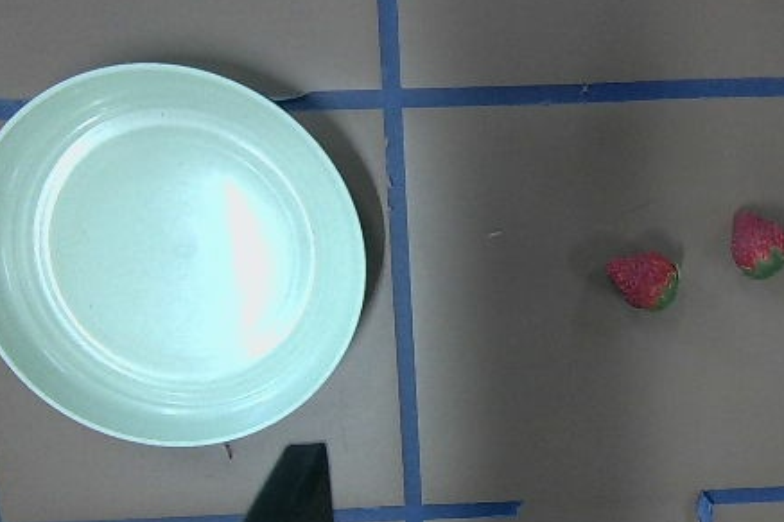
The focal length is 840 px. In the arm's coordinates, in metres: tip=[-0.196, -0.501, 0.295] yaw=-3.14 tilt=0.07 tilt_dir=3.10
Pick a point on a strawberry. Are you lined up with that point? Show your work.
Strawberry: at (643, 278)
Going straight down, the gripper lands at: (516, 217)
Error right in the picture ≈ 0.064 m
Error up in the picture ≈ -0.030 m
Picture right, in the arm's axes = (cos(yaw), sin(yaw)) = (cos(-3.14), sin(-3.14)) = (-1.000, -0.002)
Picture up, in the arm's axes = (-sin(yaw), cos(yaw)) = (0.002, -1.000)
Move = error right * picture right + error up * picture up = 0.064 * (-1.000, -0.002) + (-0.030) * (0.002, -1.000) = (-0.064, 0.030) m
New position = tip + move = (-0.196, -0.501) + (-0.064, 0.030) = (-0.260, -0.471) m
Length of the move = sqrt((-0.064)^2 + 0.030^2) = 0.071 m
Lined up (within 0.02 m)? 0.071 >= 0.02, so no
